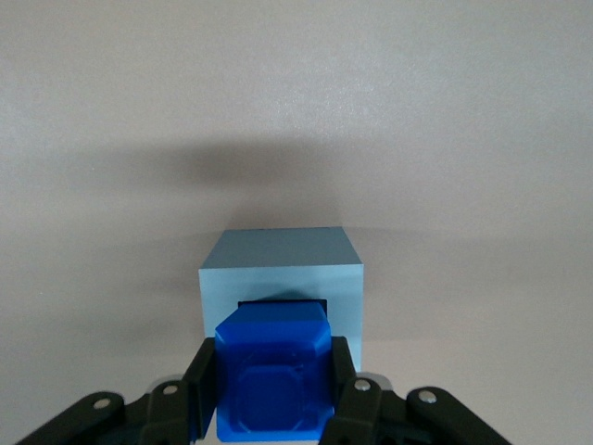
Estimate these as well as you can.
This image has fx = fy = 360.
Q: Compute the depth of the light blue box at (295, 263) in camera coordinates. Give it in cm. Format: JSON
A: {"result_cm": 19.8}
